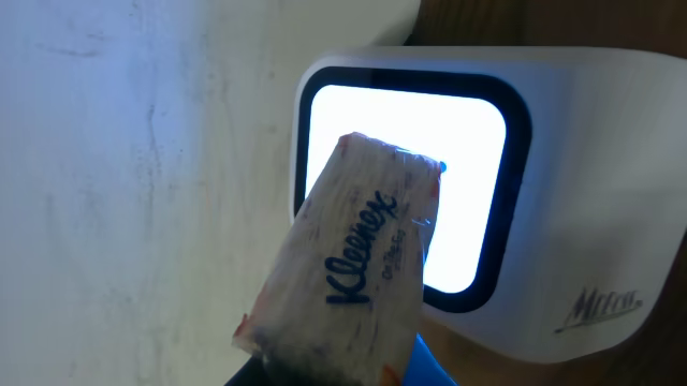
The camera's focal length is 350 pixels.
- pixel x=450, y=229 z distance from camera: 11.1 centimetres
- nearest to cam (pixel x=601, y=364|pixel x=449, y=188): pixel x=449, y=188
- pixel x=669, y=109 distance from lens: 8.5 centimetres
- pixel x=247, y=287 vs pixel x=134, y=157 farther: pixel x=247, y=287
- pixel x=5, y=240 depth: 15.3 centimetres
